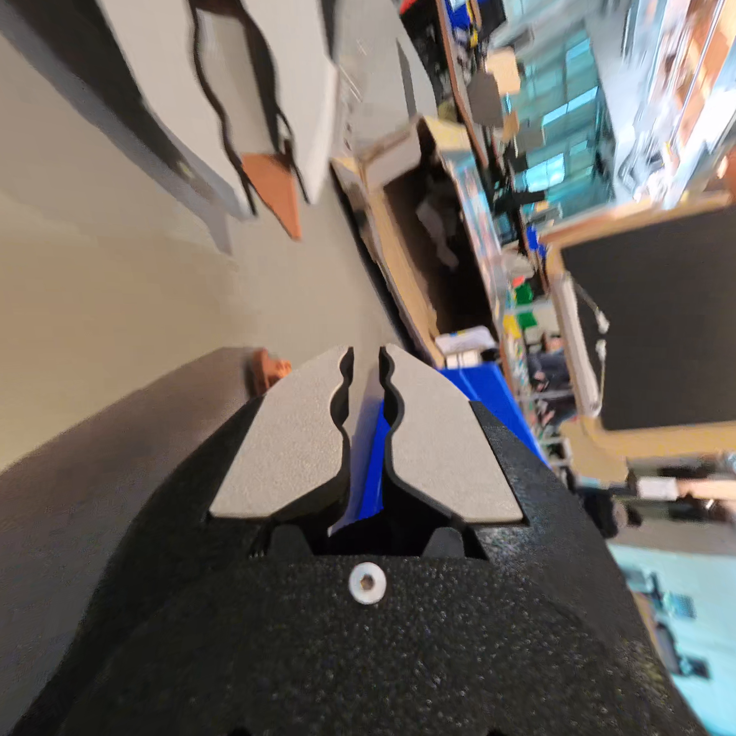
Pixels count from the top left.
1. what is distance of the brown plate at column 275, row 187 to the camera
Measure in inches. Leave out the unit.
5.7
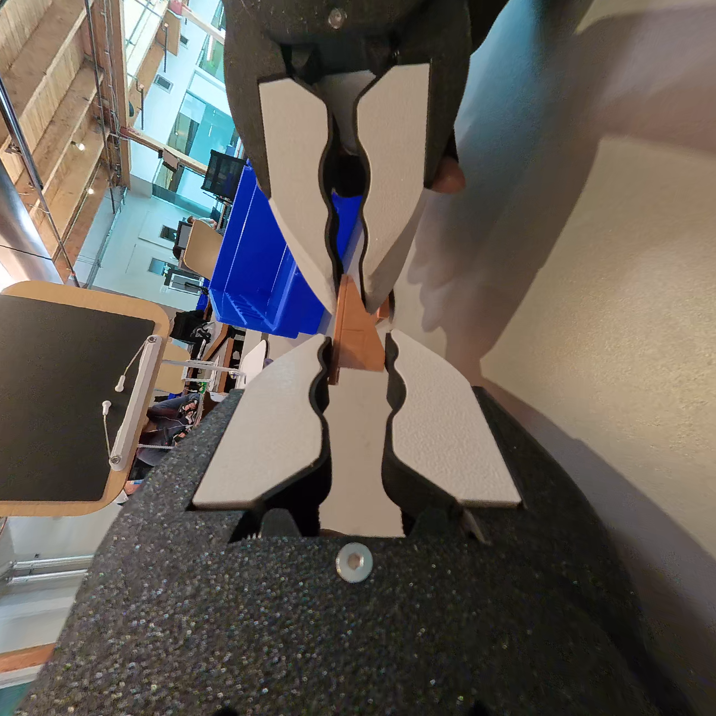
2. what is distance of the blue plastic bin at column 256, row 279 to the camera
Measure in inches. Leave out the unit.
21.2
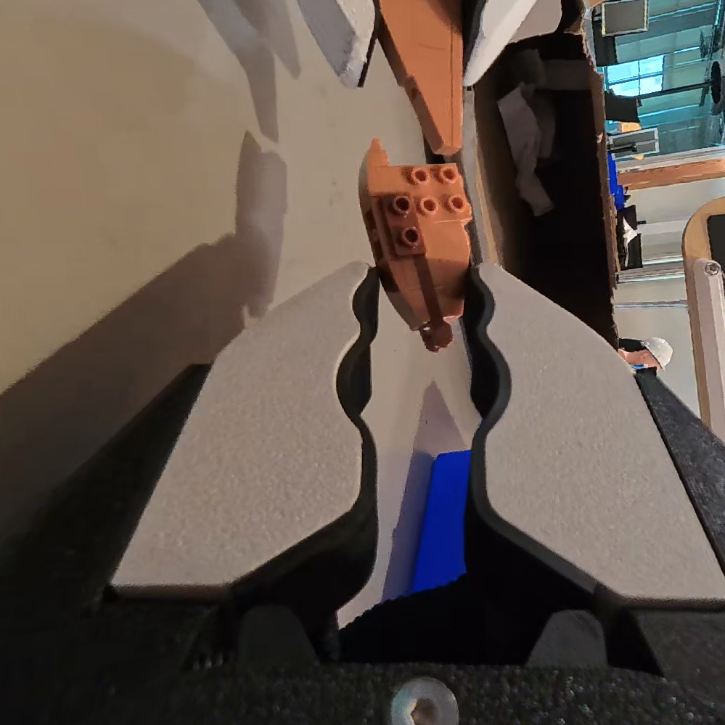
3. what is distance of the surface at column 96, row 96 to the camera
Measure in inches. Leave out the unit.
4.5
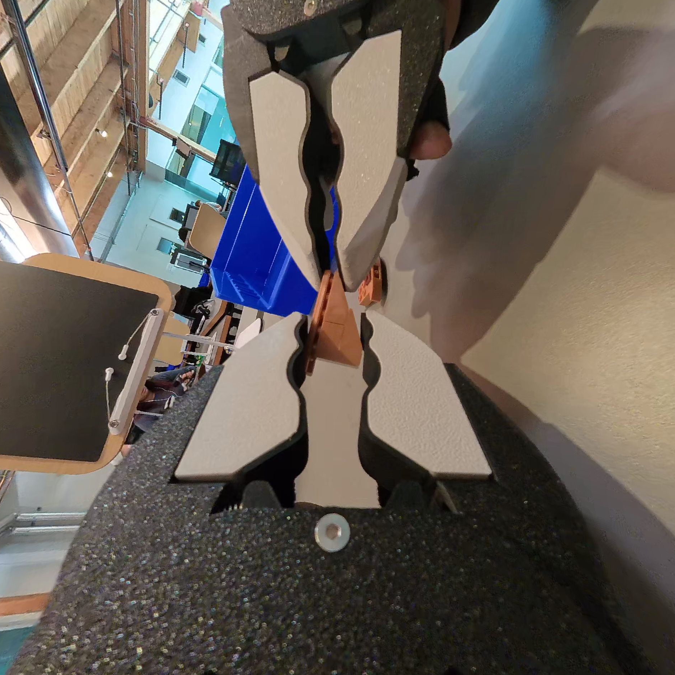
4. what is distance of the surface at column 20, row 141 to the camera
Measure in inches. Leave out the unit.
100.9
